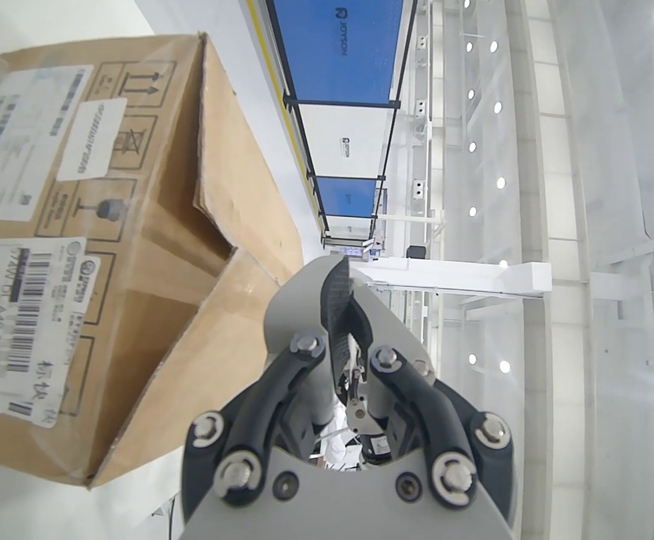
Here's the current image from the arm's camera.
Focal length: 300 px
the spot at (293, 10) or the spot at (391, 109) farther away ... spot at (391, 109)
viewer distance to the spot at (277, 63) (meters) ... 2.61
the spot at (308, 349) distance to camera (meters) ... 0.09
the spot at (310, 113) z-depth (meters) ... 3.09
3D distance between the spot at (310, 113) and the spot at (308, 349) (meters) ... 3.44
